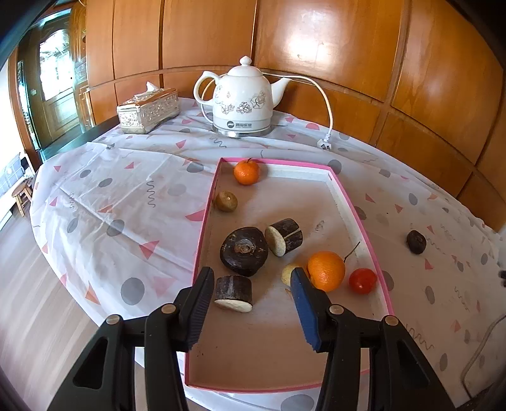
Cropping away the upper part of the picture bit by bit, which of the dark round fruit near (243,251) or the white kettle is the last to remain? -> The dark round fruit.
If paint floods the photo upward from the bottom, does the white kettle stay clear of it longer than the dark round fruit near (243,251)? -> Yes.
